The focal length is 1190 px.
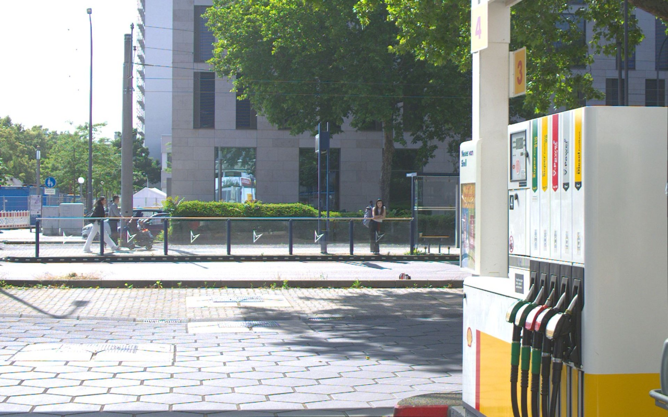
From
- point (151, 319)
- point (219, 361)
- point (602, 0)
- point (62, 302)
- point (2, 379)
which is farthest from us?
point (602, 0)

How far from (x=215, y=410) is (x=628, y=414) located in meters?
4.17

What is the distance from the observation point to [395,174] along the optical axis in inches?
2346

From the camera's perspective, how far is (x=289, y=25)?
5308cm

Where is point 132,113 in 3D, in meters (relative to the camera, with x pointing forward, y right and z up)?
(40.42, -6.76, 3.07)

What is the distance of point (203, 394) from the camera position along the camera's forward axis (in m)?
9.54

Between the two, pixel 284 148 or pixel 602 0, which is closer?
pixel 602 0

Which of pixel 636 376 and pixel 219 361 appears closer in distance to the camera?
pixel 636 376

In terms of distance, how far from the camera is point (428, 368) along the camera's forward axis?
37.7ft

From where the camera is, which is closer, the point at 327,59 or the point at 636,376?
the point at 636,376

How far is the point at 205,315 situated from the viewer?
55.0ft

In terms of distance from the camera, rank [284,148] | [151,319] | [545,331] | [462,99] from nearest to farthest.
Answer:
[545,331] → [151,319] → [462,99] → [284,148]

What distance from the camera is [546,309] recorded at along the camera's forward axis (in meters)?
5.82

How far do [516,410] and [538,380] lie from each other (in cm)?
65

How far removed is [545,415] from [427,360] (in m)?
5.94

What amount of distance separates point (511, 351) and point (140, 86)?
34.7 meters

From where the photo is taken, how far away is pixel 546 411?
5.99 m

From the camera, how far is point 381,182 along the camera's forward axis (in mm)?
71432

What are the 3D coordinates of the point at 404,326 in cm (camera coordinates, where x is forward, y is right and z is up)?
(1550, 95, -157)

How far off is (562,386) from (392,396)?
14.3ft

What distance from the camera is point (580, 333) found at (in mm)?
5369

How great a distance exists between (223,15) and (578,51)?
1176 inches

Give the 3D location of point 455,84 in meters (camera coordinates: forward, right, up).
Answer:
(55.38, 5.73, 5.54)
